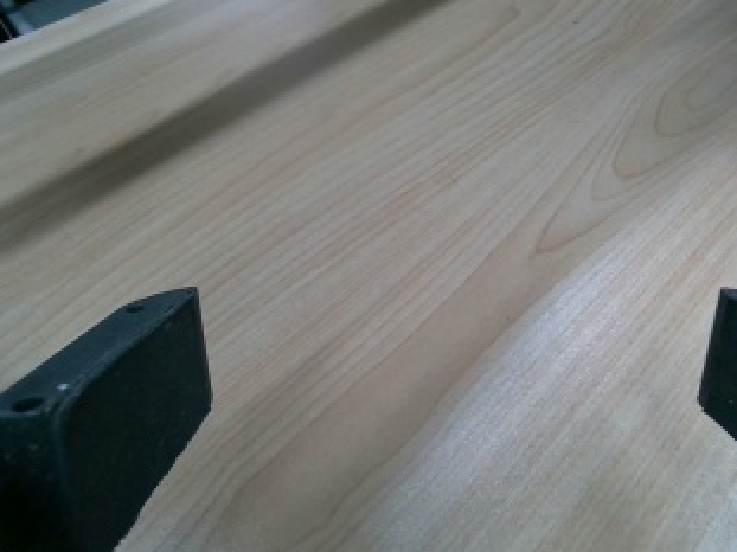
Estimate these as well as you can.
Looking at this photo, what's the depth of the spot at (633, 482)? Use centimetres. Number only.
10.7
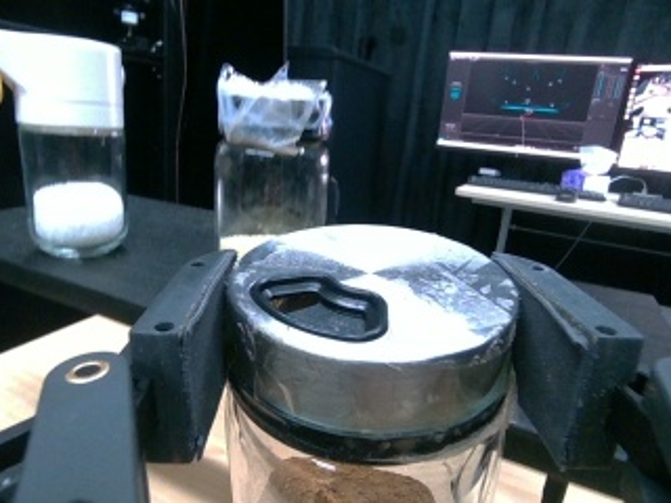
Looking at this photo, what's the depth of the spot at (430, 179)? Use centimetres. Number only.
212.3
